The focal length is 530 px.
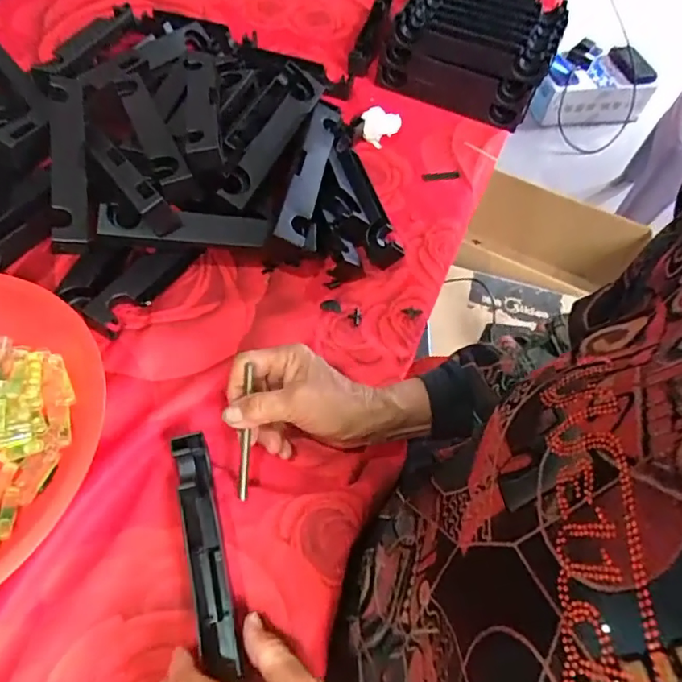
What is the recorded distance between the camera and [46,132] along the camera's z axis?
0.504 m

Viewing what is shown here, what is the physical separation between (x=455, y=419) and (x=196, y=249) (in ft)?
0.924

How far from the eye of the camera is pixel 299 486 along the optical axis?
0.409 meters

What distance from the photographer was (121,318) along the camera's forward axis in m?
0.474

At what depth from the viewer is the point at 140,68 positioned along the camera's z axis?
0.581 meters

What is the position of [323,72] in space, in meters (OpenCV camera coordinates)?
(-0.023, -0.345, 0.664)

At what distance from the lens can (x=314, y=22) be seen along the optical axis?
2.510 ft

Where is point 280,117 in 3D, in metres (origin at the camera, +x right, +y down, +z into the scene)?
(-0.066, -0.242, 0.561)

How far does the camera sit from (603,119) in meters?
1.516

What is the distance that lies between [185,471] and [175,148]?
0.318m

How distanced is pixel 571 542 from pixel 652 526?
3.6 cm

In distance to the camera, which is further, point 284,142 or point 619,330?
point 284,142

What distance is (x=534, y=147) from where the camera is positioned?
149.9 centimetres

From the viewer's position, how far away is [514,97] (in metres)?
0.663

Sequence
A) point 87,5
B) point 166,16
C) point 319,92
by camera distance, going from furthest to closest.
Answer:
point 87,5 → point 166,16 → point 319,92

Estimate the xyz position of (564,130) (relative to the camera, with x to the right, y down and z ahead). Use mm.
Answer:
(635, -604, 1511)

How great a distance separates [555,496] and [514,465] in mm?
33

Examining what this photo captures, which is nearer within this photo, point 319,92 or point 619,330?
point 619,330

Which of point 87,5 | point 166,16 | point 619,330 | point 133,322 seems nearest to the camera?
point 619,330

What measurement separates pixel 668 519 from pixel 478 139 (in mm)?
583

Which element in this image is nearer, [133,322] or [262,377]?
[262,377]

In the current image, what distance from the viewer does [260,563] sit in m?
0.375

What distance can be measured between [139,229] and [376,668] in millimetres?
384
